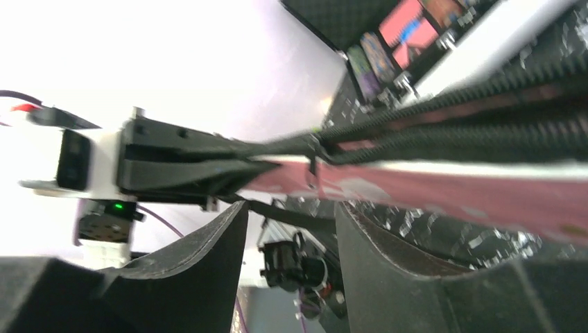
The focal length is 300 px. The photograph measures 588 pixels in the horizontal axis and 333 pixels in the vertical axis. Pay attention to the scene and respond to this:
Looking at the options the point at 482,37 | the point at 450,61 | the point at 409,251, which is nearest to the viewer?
the point at 409,251

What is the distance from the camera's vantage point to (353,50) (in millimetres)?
709

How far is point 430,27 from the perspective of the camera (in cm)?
54.9

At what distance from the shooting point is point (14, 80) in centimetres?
57.3

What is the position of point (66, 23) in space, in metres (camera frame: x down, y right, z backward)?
(-0.285, -0.447, -0.580)

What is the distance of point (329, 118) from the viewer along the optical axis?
0.792 metres

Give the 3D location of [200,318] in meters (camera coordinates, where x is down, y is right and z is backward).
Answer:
(0.037, -0.024, -0.075)

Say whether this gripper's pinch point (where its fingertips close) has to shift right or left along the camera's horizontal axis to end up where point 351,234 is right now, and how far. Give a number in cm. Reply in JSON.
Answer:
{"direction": "right", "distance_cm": 2.2}

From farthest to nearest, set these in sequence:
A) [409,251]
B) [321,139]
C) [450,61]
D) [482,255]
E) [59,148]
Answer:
1. [450,61]
2. [482,255]
3. [59,148]
4. [321,139]
5. [409,251]

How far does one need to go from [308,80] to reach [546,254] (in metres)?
0.649

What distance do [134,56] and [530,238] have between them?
30.08 inches

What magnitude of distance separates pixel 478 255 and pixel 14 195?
2.799 ft

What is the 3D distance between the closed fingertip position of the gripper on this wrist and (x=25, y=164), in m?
0.182

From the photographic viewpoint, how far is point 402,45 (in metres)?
0.603

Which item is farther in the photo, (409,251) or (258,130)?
(258,130)

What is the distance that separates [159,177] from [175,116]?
0.526 m

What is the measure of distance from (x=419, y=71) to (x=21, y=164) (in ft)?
1.844

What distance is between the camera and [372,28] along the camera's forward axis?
692 mm

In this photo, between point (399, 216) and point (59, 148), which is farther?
point (399, 216)

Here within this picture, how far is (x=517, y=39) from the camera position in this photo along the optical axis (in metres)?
0.407

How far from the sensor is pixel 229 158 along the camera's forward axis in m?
0.251

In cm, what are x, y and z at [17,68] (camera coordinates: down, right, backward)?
(-19.4, -53.1, -56.9)

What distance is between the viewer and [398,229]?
51.2 cm

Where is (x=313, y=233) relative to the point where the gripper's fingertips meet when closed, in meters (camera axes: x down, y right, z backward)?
(0.127, 0.045, -0.545)

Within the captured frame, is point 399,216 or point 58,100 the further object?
point 58,100

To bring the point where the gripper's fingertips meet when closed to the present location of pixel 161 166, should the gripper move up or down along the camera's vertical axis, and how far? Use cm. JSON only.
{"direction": "up", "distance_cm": 2.3}

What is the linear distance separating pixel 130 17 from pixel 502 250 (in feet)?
2.545
